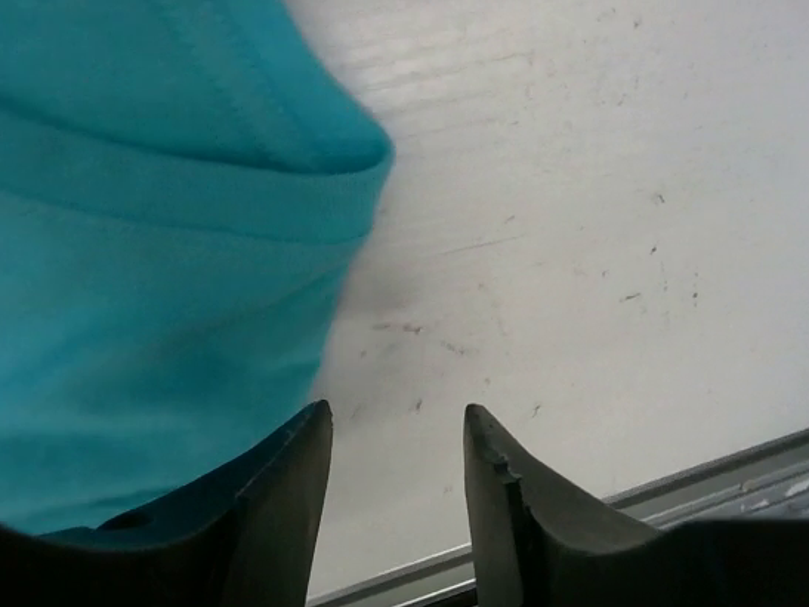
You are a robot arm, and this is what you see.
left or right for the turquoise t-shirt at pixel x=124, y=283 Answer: left
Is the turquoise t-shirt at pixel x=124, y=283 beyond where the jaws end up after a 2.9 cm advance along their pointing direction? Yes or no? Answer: no
